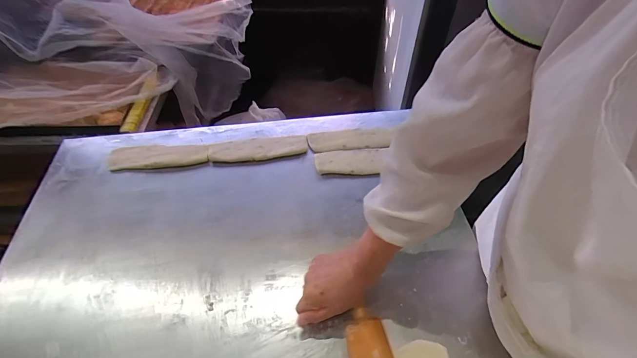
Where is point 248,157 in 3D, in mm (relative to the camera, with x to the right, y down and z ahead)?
(-146, -45, 693)

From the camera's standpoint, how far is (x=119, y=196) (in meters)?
0.639

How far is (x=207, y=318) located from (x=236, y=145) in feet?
1.164

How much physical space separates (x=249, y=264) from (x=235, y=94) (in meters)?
0.726

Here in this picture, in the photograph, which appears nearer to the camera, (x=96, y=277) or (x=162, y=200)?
(x=96, y=277)

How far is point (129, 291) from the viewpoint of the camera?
0.522m

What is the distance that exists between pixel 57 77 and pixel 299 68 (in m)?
0.799

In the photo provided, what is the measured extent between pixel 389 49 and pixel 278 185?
0.708 meters

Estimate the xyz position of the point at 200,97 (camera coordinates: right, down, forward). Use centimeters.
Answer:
(-37.4, -25.9, 104.8)

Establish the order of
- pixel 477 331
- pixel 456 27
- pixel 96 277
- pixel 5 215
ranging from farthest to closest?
pixel 5 215
pixel 456 27
pixel 96 277
pixel 477 331

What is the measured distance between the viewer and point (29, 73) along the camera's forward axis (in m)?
0.876

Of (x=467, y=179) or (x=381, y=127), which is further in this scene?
(x=381, y=127)

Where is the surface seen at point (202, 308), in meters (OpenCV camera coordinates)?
(-0.177, 0.198, 0.502)

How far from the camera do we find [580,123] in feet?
0.652

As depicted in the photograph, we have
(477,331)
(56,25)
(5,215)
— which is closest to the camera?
(477,331)

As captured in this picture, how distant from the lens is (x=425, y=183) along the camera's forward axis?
35.7 cm

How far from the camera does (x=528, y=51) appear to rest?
0.253 metres

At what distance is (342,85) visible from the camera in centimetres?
151.8

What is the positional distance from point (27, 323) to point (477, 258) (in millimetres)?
714

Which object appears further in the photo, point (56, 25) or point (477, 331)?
point (56, 25)

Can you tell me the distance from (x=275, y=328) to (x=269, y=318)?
0.057 ft

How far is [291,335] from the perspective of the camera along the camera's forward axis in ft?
1.567

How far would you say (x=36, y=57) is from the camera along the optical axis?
91.9 centimetres
